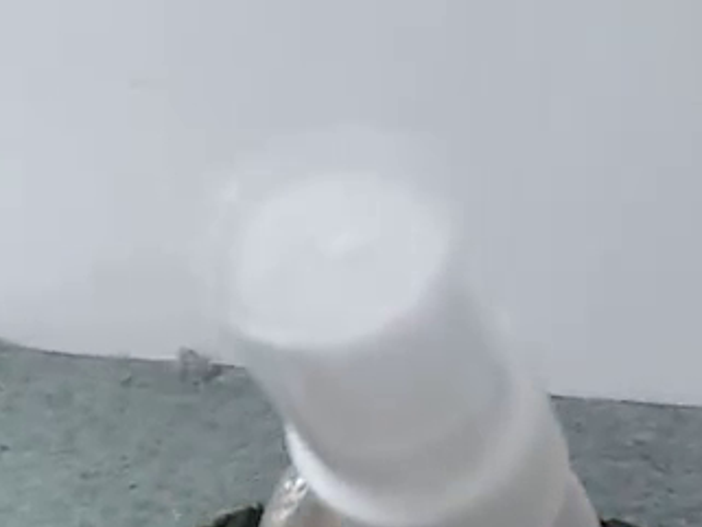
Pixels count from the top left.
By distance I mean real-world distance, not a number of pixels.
Straight-line distance, the point at (438, 165) to the point at (132, 302): 25.8 cm.
The estimated distance from the point at (698, 86) to the point at (342, 110) is 18.6 cm.
The point at (132, 302) appears at a camera distance of 67.6 cm.
The point at (33, 372) is at a depth of 70.0 cm.
The estimated distance from the point at (681, 280) to the point at (215, 224) is 28.0 cm.
Taking the point at (698, 86) as the reference, the point at (438, 165) is farther away by 7.9 cm.
The point at (681, 280) is at a depth of 48.6 cm.
The distance between the camera and the point at (215, 224) comes out to 61.2 cm.
